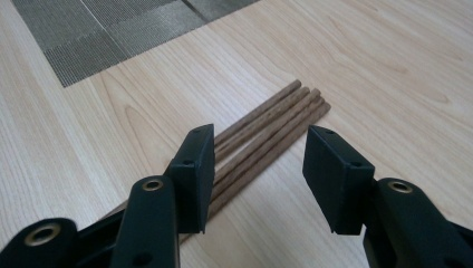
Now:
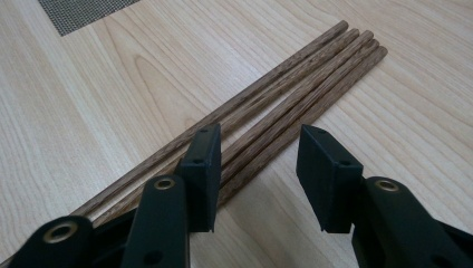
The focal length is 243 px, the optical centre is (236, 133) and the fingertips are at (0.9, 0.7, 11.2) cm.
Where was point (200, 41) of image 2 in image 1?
[180, 94]
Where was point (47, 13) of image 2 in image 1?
[52, 67]
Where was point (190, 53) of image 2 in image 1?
[172, 104]
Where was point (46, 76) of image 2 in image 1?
[49, 123]
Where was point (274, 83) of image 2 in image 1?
[239, 132]
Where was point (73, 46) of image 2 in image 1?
[73, 96]
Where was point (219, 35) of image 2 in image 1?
[196, 89]
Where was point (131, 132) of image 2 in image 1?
[119, 172]
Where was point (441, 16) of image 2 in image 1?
[375, 76]
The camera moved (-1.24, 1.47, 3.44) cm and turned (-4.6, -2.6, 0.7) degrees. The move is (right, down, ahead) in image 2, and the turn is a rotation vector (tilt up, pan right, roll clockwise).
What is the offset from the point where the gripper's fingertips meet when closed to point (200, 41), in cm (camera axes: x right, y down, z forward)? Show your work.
In image 1: (180, 94)
Lens distortion: small
With the camera's turn undone = (180, 94) rotated by (4.6, 2.6, -0.7) degrees = (190, 75)
Parallax in y = 75 - 41 = 34 px
Pixels from centre = 75 - 133 = -58 px
Depth = (focal length · move down - pixels from centre · move ahead) / parallax = (243 · 1.47 - (-58) · 3.44) / 34 = (357.21 - (-199.52)) / 34 = 556.73 / 34 = 16.4 cm
Right of the camera = (x - centre x) · depth / focal length = (200 - 236) · 16.4 / 243 = -2.4 cm
Down from the camera = (y - centre y) · depth / focal length = (41 - 133) · 16.4 / 243 = -6.2 cm
Offset = (right, down, depth) - fingertips = (-2.4, -6.2, 16.4) - (0.9, 0.7, 11.2) = (-3.3, -6.9, 5.2) cm
Between the fingers? no
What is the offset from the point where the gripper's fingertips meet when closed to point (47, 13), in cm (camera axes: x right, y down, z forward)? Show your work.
In image 1: (52, 67)
Lens distortion: small
With the camera's turn undone = (52, 67) rotated by (4.6, 2.6, -0.7) degrees = (64, 50)
Parallax in y = 50 - 13 = 37 px
Pixels from centre = 50 - 133 = -83 px
Depth = (focal length · move down - pixels from centre · move ahead) / parallax = (243 · 1.47 - (-83) · 3.44) / 37 = (357.21 - (-285.52)) / 37 = 642.73 / 37 = 17.4 cm
Right of the camera = (x - centre x) · depth / focal length = (47 - 236) · 17.4 / 243 = -13.5 cm
Down from the camera = (y - centre y) · depth / focal length = (13 - 133) · 17.4 / 243 = -8.6 cm
Offset = (right, down, depth) - fingertips = (-13.5, -8.6, 17.4) - (0.9, 0.7, 11.2) = (-14.4, -9.3, 6.2) cm
Between the fingers? no
